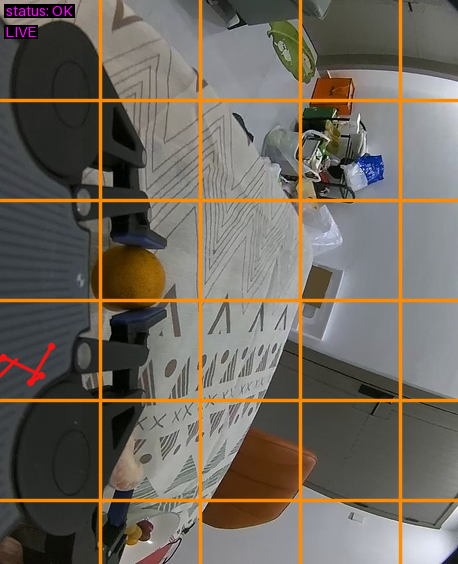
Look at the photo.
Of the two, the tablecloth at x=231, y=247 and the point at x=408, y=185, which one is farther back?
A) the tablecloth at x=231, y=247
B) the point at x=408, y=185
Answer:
B
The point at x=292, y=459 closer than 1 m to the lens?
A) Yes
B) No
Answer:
A
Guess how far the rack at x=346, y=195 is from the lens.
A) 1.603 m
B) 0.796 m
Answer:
A
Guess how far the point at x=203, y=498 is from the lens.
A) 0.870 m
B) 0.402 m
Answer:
B
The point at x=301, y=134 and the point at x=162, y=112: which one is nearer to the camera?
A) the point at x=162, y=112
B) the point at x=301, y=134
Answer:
A
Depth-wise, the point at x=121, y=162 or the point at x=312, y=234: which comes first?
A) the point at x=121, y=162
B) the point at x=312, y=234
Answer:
A
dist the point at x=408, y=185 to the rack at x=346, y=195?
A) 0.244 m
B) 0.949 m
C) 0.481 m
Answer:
C
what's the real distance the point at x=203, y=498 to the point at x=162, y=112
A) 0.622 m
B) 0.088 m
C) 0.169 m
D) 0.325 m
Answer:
A
